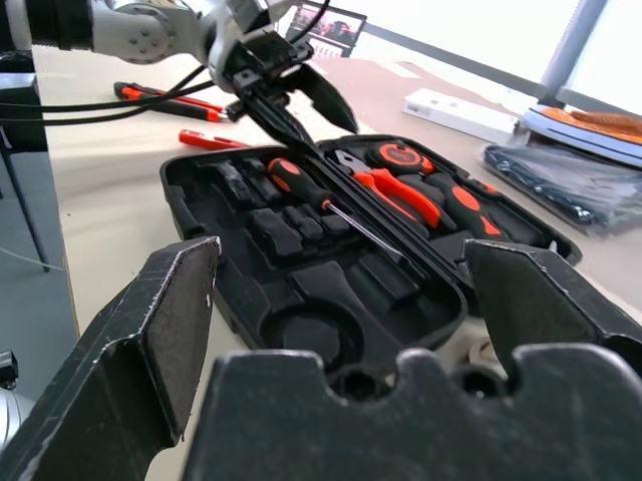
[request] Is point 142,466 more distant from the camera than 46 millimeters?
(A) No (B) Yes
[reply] B
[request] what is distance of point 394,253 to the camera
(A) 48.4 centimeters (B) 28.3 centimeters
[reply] B
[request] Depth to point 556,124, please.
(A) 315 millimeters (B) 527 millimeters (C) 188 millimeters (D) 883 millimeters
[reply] B
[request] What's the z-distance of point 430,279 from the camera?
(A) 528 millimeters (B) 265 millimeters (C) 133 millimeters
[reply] B
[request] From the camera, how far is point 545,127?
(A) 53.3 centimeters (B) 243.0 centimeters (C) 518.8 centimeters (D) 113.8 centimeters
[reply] A
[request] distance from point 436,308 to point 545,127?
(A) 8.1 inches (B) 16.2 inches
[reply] B
